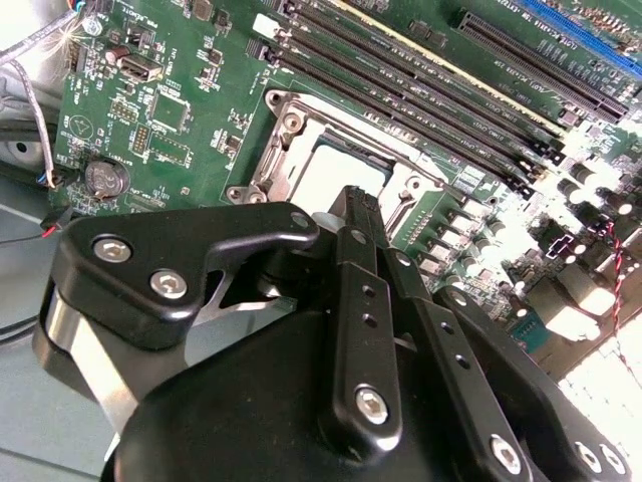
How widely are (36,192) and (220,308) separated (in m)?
0.198

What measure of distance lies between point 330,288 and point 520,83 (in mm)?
149

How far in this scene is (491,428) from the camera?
69 millimetres

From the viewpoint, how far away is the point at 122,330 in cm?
7.0

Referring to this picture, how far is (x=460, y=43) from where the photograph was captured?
17.6cm

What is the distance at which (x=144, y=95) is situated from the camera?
194 millimetres

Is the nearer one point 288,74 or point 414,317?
point 414,317

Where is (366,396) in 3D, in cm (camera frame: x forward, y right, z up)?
(6.6, 0.8, -2.6)

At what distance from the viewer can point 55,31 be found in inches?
5.91

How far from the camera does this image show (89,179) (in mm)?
211

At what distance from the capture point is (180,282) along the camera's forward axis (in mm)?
75

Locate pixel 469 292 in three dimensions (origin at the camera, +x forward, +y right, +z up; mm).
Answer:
(244, 93, -33)

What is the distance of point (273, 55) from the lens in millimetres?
169

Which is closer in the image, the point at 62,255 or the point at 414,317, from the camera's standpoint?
the point at 62,255

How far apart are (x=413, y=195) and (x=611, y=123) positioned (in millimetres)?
99

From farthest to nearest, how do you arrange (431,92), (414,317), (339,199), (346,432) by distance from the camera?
(431,92) → (339,199) → (414,317) → (346,432)

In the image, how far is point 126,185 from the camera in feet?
0.707

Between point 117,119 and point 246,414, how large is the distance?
0.188 m

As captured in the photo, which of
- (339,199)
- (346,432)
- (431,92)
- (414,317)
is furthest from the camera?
(431,92)

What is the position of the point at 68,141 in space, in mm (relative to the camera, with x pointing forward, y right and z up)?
(207, -133, 52)

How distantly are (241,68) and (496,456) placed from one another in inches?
7.07

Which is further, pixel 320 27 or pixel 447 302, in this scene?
pixel 320 27

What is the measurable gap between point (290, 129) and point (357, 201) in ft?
0.201
